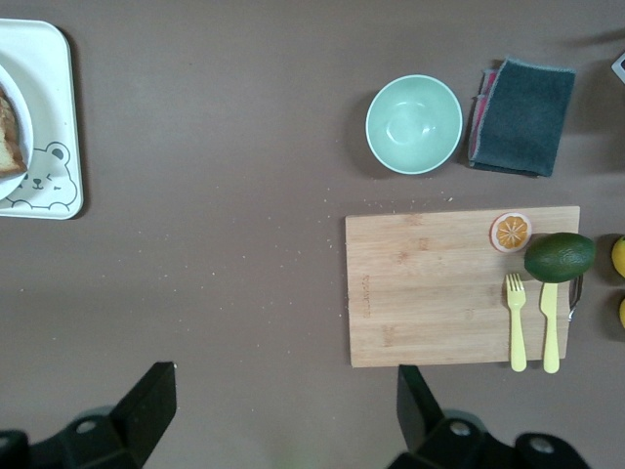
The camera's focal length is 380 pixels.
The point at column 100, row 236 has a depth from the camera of 22.4in.
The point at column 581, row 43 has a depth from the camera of 19.3in.
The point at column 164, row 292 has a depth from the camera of 23.0in.
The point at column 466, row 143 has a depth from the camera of 20.5in.
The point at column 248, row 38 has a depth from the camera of 19.8in.
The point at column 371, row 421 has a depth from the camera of 24.4in.
